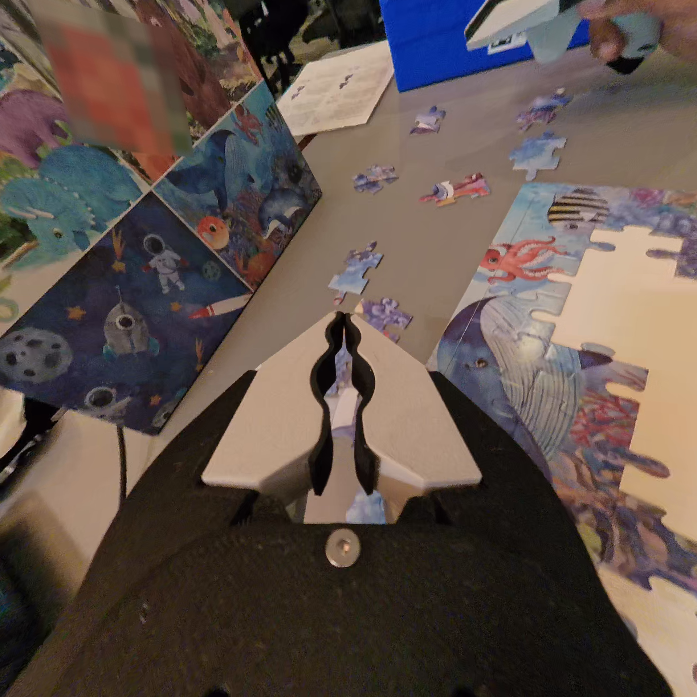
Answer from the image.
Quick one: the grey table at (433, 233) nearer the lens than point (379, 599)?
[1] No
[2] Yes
1
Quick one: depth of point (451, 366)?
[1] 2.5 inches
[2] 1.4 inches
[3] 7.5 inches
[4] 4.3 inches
3
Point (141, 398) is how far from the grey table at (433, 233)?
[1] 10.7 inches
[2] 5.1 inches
1
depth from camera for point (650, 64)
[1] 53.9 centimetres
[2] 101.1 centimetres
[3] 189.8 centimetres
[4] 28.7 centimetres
4
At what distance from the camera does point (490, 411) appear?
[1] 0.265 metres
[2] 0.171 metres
2
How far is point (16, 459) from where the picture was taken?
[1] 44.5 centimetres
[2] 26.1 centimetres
2
